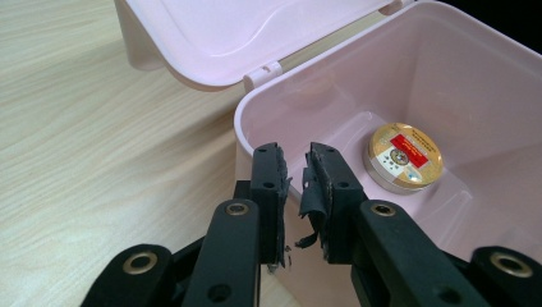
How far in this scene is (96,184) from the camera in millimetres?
226

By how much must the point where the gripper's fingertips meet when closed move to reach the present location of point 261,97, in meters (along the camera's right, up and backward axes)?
(-0.014, 0.033, -0.014)

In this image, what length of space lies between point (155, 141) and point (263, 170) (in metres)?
0.201

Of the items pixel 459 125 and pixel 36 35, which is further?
pixel 36 35

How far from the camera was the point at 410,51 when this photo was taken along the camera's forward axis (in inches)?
9.71

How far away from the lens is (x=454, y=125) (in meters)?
0.258

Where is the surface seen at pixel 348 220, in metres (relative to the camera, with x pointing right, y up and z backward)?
(0.022, -0.019, -0.078)

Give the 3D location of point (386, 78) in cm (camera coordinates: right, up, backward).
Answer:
(11.3, 7.3, -27.0)

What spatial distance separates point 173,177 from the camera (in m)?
0.240

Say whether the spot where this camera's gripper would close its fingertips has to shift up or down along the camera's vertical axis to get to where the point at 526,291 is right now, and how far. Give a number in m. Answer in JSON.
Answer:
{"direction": "down", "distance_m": 0.018}

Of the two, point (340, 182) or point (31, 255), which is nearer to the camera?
point (340, 182)

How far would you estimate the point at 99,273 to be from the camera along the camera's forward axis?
19.3 cm

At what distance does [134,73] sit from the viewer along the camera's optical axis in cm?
29.9

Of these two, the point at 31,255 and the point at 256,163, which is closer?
the point at 256,163

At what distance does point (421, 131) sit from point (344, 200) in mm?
250

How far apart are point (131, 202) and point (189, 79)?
0.445 feet

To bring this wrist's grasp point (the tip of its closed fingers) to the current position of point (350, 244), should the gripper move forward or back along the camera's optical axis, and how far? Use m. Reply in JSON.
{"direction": "back", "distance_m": 0.034}

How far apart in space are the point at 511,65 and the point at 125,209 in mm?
315

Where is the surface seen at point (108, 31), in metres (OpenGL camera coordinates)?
(-0.195, 0.147, -0.330)

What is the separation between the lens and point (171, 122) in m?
0.272

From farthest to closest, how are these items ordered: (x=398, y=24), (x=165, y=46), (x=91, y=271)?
(x=398, y=24) → (x=91, y=271) → (x=165, y=46)

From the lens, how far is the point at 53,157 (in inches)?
9.18

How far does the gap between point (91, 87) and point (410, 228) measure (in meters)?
0.316

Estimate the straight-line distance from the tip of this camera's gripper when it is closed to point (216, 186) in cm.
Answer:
14.2

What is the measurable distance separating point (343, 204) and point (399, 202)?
206 millimetres

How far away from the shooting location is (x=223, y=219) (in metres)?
0.068

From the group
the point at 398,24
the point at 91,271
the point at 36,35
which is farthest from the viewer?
the point at 36,35
